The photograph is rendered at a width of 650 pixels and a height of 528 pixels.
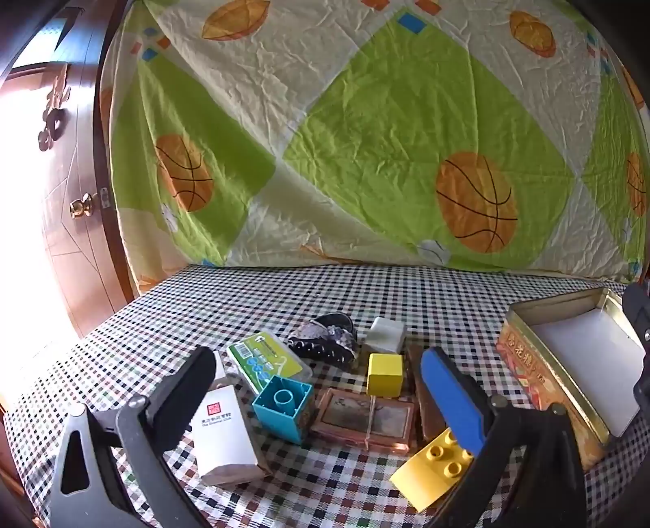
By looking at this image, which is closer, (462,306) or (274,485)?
(274,485)

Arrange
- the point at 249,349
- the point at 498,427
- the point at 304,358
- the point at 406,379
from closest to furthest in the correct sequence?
the point at 498,427 < the point at 406,379 < the point at 249,349 < the point at 304,358

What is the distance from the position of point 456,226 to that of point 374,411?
0.31 meters

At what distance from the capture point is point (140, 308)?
0.35m

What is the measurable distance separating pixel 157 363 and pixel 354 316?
251mm

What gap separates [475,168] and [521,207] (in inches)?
4.28

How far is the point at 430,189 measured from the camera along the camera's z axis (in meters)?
0.33

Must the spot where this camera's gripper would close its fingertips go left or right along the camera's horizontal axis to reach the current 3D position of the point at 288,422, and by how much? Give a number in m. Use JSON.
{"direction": "left", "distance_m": 0.019}

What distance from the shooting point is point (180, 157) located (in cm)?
38.1

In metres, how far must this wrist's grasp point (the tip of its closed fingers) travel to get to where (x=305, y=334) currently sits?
0.11

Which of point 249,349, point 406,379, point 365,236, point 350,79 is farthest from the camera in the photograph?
point 365,236

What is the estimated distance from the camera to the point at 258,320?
0.31m

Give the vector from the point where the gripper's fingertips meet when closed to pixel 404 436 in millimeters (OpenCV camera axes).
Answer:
(60, 74, 7)

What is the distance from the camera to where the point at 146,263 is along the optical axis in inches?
19.86

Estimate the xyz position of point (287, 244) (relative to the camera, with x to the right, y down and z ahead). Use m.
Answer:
(-0.054, -0.059, 0.437)

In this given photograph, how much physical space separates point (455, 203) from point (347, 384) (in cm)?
30.1

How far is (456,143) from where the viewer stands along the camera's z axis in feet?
0.94

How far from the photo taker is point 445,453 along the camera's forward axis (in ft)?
0.33

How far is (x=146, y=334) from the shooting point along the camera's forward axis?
0.28 metres

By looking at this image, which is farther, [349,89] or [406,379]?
[349,89]

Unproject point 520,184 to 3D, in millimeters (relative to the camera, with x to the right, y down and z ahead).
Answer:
(328, -151, 282)

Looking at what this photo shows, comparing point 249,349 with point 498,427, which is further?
point 249,349

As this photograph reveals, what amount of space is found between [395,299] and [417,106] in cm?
28.9

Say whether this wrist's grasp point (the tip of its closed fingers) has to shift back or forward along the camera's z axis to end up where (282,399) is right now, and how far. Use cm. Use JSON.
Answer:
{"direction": "forward", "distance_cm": 2.9}

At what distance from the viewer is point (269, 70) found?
28.8 cm

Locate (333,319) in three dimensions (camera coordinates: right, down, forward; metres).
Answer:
(0.016, 0.041, 0.242)

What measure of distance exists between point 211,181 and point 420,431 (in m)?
0.47
